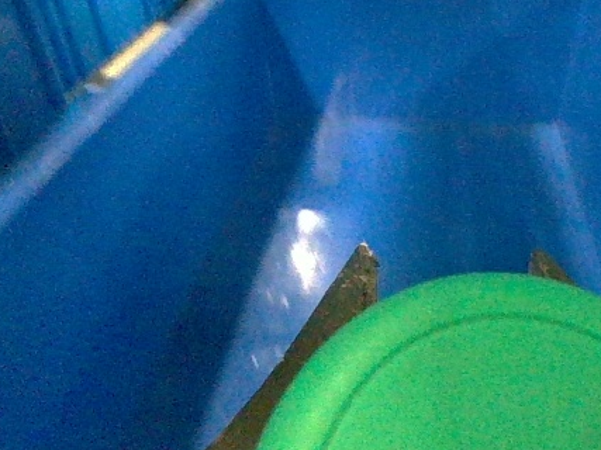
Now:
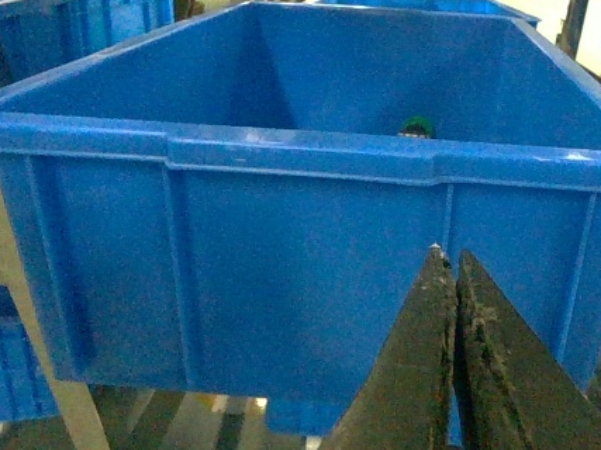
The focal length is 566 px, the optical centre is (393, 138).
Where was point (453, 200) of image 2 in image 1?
out of view
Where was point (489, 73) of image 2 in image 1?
[558, 44]
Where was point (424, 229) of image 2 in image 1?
out of view
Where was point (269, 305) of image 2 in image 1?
out of view
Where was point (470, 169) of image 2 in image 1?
out of view
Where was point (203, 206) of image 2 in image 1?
out of view
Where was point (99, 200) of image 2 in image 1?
out of view
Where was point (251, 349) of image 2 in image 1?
out of view
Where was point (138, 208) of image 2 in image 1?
out of view
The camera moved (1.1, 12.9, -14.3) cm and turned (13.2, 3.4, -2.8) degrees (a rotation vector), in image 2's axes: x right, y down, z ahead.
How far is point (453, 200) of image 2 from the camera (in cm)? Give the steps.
In image 1: out of view, so can't triangulate
Depth by eye ≈ 26.8 cm
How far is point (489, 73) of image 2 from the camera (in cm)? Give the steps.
In image 1: (558, 44)
Lens distortion: small
Without the rotation = (558, 44) rotated by (-13.2, -3.4, 2.8) degrees = (522, 183)
Shift in y = 183 − 73 = 110 px
Pixels from centre = 183 − 138 = 45 px
Depth = (focal length × move down − pixels from centre × move ahead) ÷ shift = (566 × 12.9 − 45 × (-14.3)) ÷ 110 = (7301.4 − (-643.5)) ÷ 110 = 7944.9 ÷ 110 = 72.2 cm
